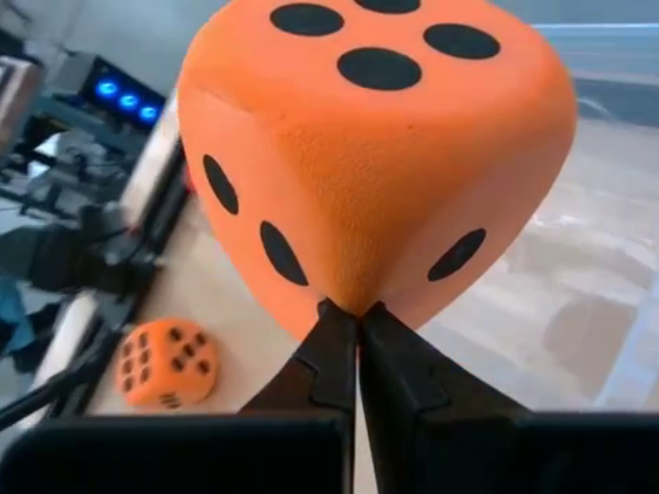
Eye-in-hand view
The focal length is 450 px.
The photo places point (645, 244) at a depth of 299mm.
Measured in 3D, the distance from point (645, 244) to point (89, 360) is 664mm.
Along the camera's viewing axis, point (89, 360) is 626mm out.
In the real scene, point (364, 475) and point (467, 92) are separated by 349mm, point to point.
Going straight from point (610, 281) to point (483, 188) covers 259mm.
Looking through the camera, point (467, 92) is about 100mm away.
From the lens, point (17, 136) is about 1524mm away.
Measured from the camera, point (610, 281) is 305mm away.
